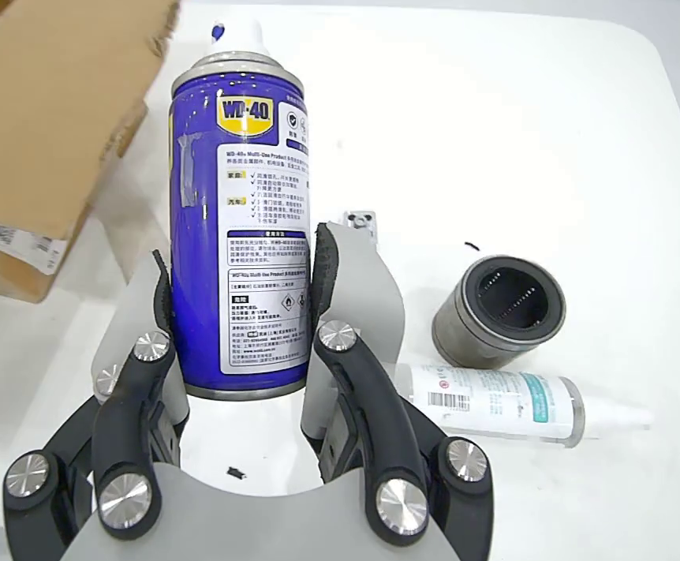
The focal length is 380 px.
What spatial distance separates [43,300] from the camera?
28.4cm

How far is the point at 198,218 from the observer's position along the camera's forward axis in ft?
0.313

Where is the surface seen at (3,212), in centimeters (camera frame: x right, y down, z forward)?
(-16.2, -3.1, 15.7)

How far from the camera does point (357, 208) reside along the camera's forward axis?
319 mm

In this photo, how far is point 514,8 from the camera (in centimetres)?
155.2

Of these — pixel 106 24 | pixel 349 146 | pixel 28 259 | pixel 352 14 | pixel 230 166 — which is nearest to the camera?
pixel 230 166

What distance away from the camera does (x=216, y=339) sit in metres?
0.097

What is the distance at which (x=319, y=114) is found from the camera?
1.203 ft

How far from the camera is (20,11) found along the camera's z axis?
200 millimetres

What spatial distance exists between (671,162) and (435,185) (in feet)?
0.672

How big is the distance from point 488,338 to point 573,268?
0.134 metres

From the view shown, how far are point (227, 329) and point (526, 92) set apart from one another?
39.6 cm

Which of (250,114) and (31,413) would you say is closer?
(250,114)

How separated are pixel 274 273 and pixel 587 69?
0.442 metres

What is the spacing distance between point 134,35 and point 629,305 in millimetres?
380

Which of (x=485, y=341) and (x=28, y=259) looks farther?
(x=28, y=259)

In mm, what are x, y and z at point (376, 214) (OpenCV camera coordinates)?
(27, -53, 317)

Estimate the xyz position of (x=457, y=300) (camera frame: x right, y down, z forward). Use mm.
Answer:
(62, 11, 223)

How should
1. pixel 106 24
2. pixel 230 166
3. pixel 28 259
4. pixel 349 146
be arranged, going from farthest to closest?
pixel 349 146 → pixel 28 259 → pixel 106 24 → pixel 230 166

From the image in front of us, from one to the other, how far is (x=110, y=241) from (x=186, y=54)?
0.854 ft

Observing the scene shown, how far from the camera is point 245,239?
0.097 m

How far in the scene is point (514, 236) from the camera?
0.309 meters

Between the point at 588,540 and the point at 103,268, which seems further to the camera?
the point at 103,268
